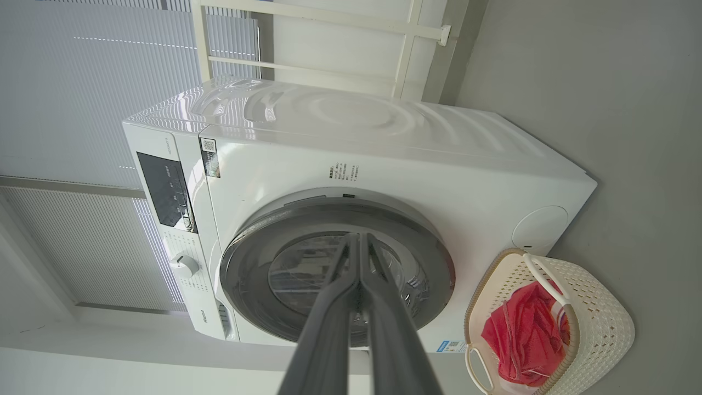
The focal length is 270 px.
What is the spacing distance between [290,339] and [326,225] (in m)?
0.363

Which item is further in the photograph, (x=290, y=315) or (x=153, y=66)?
(x=153, y=66)

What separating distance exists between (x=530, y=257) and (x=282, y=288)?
0.505 meters

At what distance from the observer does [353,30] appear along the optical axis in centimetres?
118.9

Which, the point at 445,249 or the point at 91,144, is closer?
the point at 445,249

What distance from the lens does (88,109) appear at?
1.340 meters

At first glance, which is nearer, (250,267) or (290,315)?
(250,267)

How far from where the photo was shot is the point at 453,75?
111.4cm

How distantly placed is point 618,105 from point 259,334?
3.081 feet

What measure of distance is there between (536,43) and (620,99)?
0.355 m

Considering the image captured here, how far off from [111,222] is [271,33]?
4.764 ft

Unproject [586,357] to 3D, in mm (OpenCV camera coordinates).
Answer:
(325, 191, 355)

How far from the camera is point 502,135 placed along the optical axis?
636 millimetres

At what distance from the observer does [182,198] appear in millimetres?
500

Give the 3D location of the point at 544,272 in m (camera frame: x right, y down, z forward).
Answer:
(0.319, 0.089, 0.436)

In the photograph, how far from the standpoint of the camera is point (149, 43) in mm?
1214

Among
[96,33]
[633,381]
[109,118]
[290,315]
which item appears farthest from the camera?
[109,118]

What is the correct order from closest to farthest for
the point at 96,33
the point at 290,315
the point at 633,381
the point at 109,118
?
1. the point at 633,381
2. the point at 290,315
3. the point at 96,33
4. the point at 109,118

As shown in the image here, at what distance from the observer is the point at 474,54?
1078mm

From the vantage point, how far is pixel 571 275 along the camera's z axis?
0.429 metres

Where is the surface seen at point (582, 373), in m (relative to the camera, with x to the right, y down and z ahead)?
(0.334, 0.223, 0.371)

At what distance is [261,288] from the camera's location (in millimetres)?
580

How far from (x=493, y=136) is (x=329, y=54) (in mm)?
953
